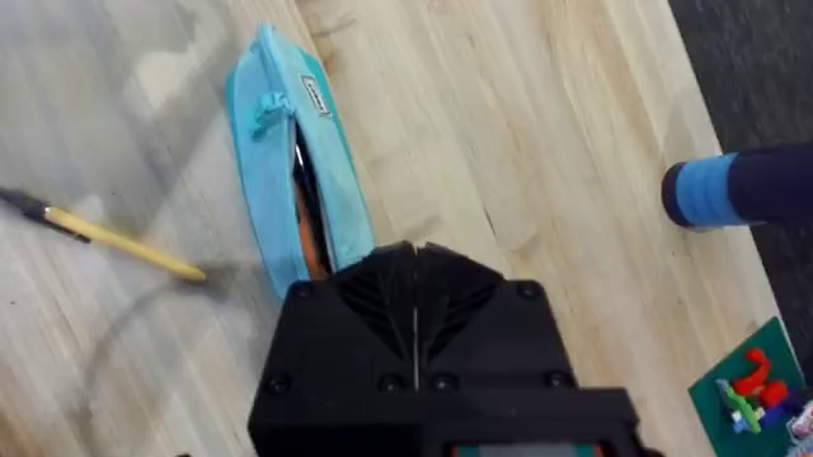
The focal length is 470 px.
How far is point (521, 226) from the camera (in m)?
0.452
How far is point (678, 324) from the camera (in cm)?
51.0
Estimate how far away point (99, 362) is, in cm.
33.4
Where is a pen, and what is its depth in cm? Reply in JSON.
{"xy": [46, 215], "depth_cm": 32.1}
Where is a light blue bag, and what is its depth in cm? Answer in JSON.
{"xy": [277, 90], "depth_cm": 30.4}
